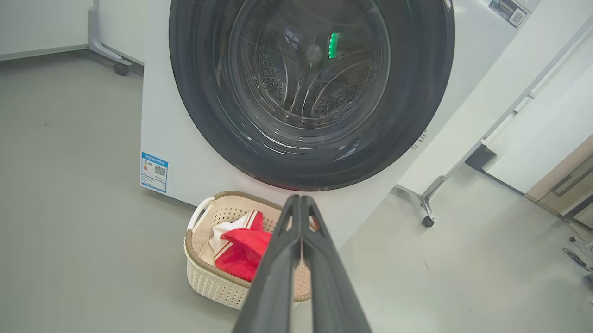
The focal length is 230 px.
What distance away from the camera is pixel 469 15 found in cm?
34.3

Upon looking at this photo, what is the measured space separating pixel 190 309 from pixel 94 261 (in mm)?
194

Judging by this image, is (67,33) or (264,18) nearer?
(264,18)

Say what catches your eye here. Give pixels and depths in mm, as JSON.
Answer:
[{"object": "door", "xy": [310, 92], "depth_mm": 445}]

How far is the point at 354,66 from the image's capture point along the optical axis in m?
0.41

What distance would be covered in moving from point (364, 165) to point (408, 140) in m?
0.09

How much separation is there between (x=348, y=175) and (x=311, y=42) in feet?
0.84

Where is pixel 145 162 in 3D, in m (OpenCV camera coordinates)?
(-0.359, -0.032, 0.525)

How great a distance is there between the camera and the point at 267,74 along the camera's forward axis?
17.26 inches

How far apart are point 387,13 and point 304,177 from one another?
314mm

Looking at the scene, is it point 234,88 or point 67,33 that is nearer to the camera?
point 234,88

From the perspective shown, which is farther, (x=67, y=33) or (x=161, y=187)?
(x=67, y=33)

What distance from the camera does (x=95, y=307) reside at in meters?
0.35

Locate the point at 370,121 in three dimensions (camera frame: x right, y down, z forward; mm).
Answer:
(135, -102, 419)

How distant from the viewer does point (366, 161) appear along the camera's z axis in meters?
0.43

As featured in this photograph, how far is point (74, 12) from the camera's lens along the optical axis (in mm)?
807

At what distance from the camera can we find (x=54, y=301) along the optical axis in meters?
0.32

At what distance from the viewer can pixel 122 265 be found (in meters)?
0.41
